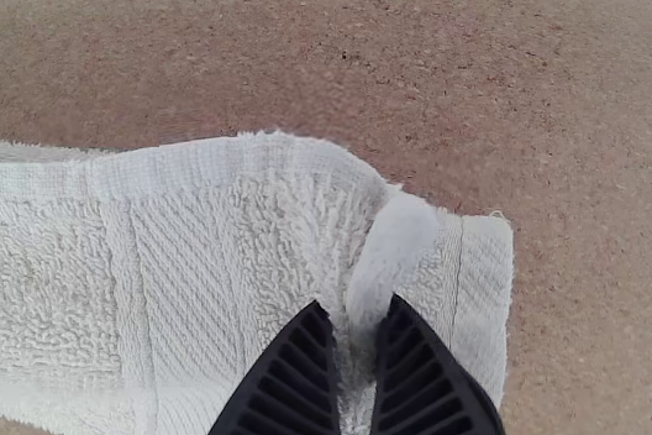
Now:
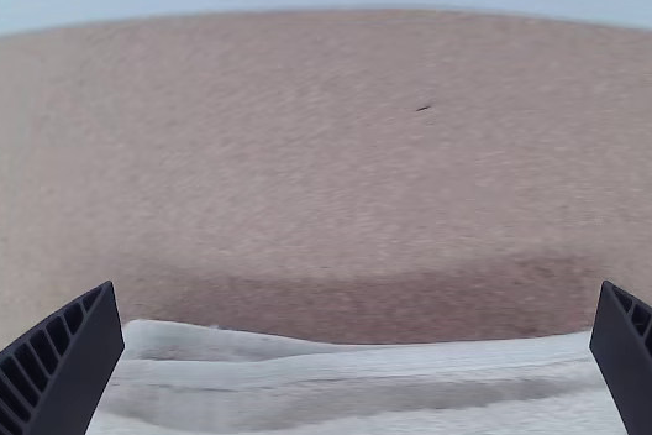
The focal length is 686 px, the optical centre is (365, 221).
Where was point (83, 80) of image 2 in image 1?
out of view
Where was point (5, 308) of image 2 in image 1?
out of view
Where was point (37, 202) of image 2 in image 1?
out of view
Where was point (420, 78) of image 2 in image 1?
out of view
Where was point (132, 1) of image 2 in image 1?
out of view
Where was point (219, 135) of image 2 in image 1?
out of view
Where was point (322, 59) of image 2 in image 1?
out of view
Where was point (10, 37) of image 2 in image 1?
out of view
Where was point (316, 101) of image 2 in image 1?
out of view
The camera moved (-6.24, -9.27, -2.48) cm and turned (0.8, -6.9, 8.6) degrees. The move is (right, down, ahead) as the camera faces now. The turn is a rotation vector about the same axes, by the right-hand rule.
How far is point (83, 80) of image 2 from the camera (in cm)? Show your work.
Same point in image 1: out of view, so can't triangulate
Depth by eye ≈ 29.3 cm
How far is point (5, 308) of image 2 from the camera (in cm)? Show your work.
Same point in image 1: out of view, so can't triangulate
Depth by eye ≈ 27.3 cm
